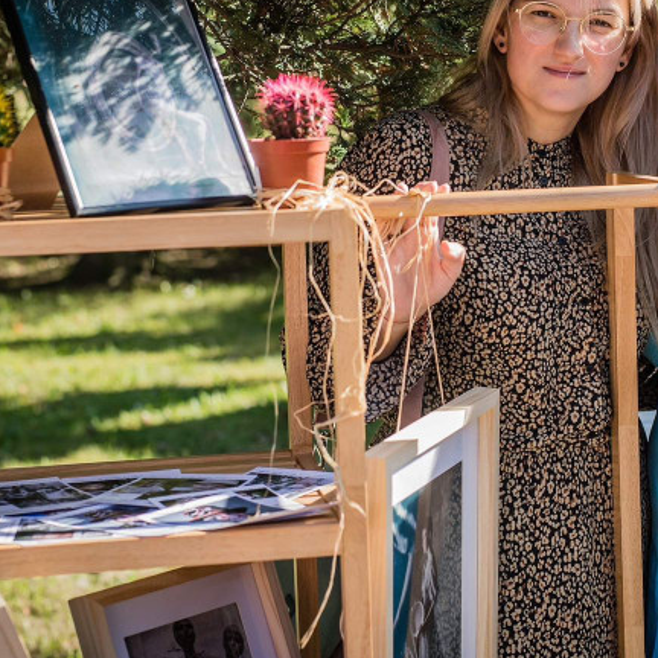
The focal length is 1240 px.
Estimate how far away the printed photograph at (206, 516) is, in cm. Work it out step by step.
Opposite edges: (144, 526), (285, 503)
Actual size: about 18.2 cm
Apparent size = sqrt((285 - 144)^2 + (526 - 503)^2) = 143 px
Depth = focal length * actual size / apparent size = 1240 * 18.2 / 143 = 157.8 cm
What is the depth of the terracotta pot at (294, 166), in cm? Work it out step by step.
Opposite edges: (249, 146), (330, 144)
Actual size: about 10.4 cm
Apparent size = sqrt((330 - 249)^2 + (146 - 144)^2) = 81 px
Depth = focal length * actual size / apparent size = 1240 * 10.4 / 81 = 159.2 cm
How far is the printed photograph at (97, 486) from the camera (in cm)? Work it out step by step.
Opposite edges: (70, 485), (134, 479)
Actual size: about 9.1 cm
Apparent size = sqrt((134 - 70)^2 + (485 - 479)^2) = 64 px
Depth = focal length * actual size / apparent size = 1240 * 9.1 / 64 = 176.3 cm
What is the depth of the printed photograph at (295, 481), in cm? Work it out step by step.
Opposite edges: (246, 475), (334, 480)
Actual size: about 12.3 cm
Apparent size = sqrt((334 - 246)^2 + (480 - 475)^2) = 88 px
Depth = focal length * actual size / apparent size = 1240 * 12.3 / 88 = 173.3 cm
